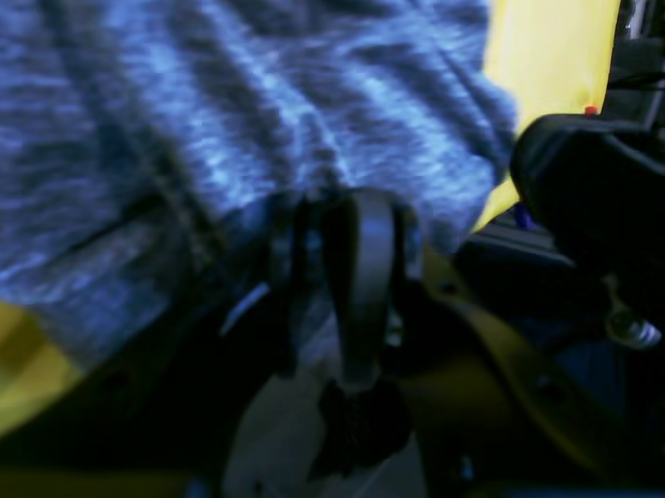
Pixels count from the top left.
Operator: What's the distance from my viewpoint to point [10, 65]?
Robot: 91 mm, roughly.
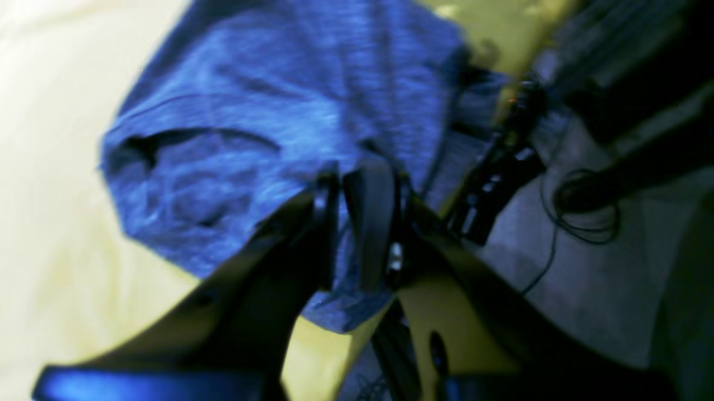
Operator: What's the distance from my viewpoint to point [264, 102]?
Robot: 170 mm, roughly.
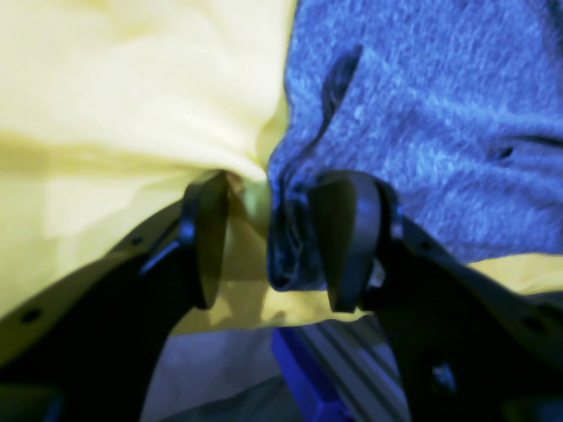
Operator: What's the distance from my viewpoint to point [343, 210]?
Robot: 89 mm, roughly.
